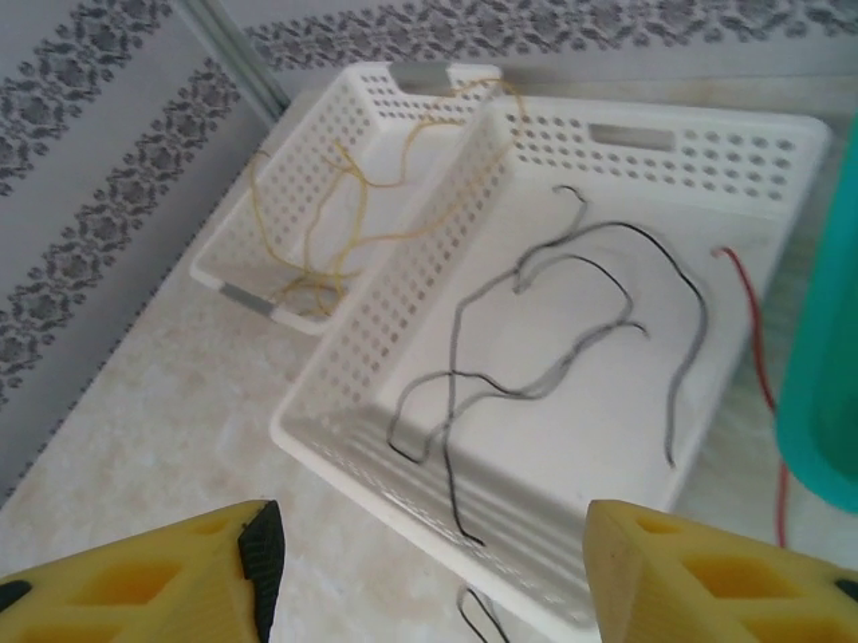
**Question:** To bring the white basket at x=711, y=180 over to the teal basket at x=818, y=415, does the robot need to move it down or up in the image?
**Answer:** down

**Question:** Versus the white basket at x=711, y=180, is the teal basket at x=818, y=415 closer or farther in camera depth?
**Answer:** closer

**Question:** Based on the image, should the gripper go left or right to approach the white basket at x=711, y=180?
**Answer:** right

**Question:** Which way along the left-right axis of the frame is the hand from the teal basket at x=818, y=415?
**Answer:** left

